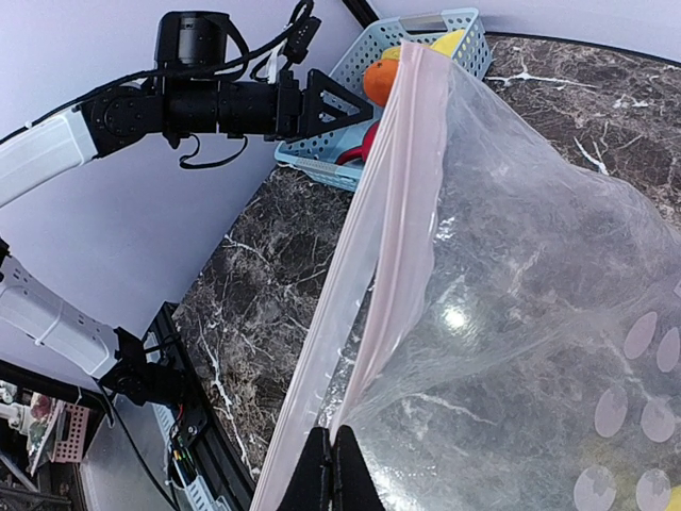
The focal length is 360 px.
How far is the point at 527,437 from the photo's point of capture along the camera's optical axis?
24.1cm

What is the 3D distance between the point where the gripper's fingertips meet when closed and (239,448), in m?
0.389

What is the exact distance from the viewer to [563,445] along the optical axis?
0.220m

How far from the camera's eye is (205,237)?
676 millimetres

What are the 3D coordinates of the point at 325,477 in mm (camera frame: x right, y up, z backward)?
(-1, -50, -72)

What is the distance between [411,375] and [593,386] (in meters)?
0.168

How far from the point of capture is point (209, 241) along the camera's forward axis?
26.85 inches

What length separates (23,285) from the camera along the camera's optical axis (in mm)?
320

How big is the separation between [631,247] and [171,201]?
0.666 meters

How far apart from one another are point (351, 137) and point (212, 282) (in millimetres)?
334

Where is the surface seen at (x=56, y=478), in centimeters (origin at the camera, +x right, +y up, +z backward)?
(-257.4, -208.6, -230.0)

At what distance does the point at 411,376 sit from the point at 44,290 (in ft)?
1.430

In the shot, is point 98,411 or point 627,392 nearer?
point 627,392

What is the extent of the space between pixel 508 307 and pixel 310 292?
241mm

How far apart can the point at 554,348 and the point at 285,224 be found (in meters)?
0.406

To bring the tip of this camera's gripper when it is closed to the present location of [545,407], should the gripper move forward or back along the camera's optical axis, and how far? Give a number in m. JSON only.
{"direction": "forward", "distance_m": 0.150}

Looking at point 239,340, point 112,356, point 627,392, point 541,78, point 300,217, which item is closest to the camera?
point 627,392

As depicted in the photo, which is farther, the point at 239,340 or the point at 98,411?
the point at 98,411

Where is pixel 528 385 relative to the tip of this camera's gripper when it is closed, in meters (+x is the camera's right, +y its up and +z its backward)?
(0.164, -0.056, -0.167)

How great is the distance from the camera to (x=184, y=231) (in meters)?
0.647

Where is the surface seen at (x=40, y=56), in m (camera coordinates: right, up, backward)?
(-0.445, 0.306, -0.377)

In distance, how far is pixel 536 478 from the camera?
0.220 meters

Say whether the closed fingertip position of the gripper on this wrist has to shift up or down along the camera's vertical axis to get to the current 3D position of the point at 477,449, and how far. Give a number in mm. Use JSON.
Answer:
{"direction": "down", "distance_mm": 111}

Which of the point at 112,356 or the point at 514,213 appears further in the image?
the point at 112,356

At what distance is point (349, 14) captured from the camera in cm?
64.3

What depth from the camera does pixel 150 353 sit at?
0.629m

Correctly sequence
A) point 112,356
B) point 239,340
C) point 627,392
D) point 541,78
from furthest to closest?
point 239,340
point 112,356
point 541,78
point 627,392
